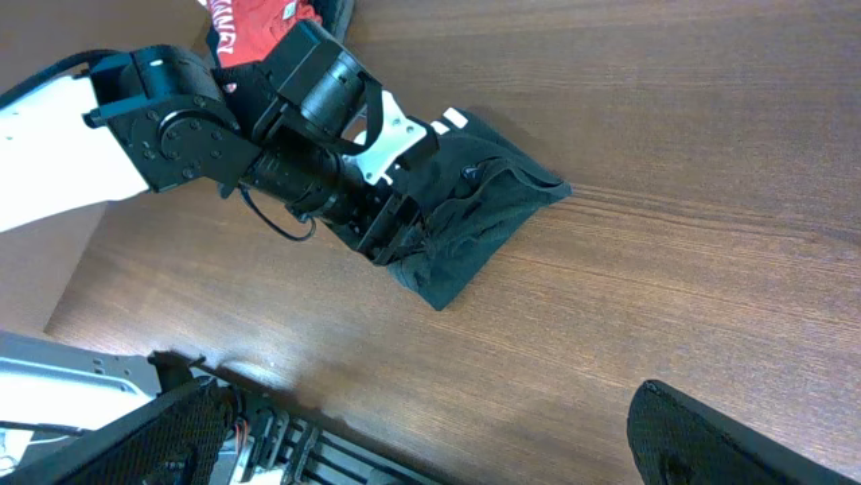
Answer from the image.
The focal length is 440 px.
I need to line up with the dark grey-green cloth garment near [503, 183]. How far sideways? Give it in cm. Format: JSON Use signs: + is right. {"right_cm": 9}
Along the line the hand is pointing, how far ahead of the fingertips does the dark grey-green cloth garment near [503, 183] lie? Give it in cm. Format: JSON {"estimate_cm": 41}
